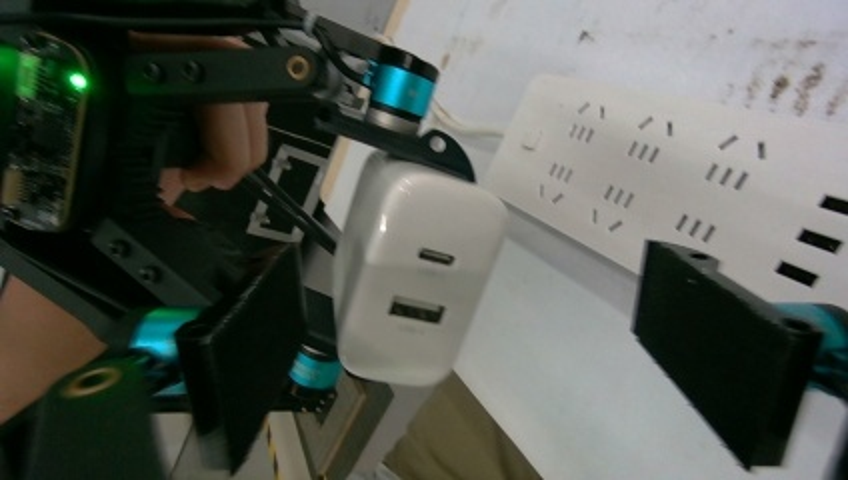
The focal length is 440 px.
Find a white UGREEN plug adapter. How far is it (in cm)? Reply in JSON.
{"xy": [423, 235], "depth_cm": 7.7}
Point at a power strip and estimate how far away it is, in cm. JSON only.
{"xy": [631, 167], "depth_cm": 22.2}
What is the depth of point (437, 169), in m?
0.092
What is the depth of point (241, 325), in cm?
8.5
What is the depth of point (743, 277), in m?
0.173
